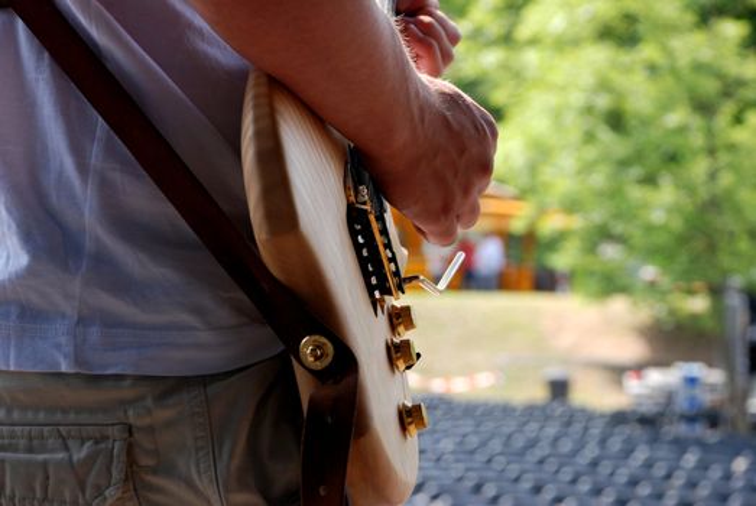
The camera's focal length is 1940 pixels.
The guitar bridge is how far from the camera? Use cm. 109.3
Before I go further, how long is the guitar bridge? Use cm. 9.5
